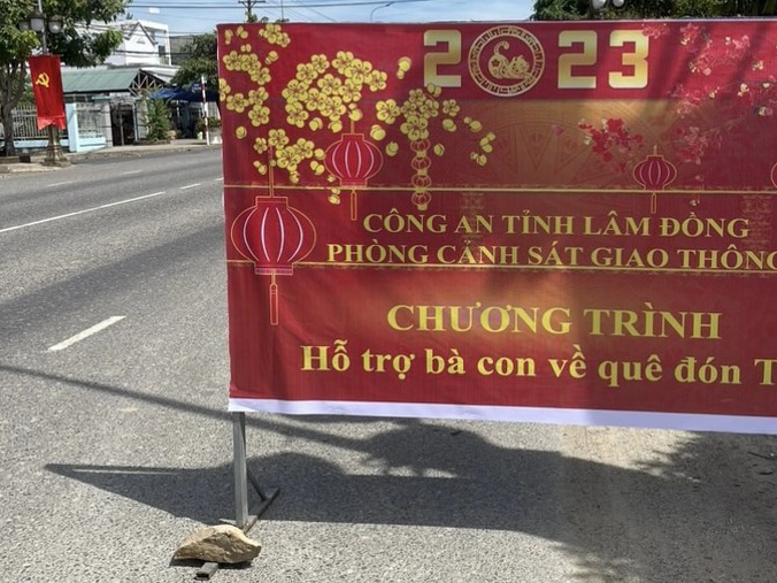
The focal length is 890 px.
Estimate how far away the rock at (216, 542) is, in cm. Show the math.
Edges: (181, 542), (261, 548)
Real size ~ 30.3 cm
Apparent size = sqrt((261 - 181)**2 + (548 - 542)**2) = 80 px
Distance = focal length * real size / apparent size = 890 * 30.3 / 80 = 337.1 cm
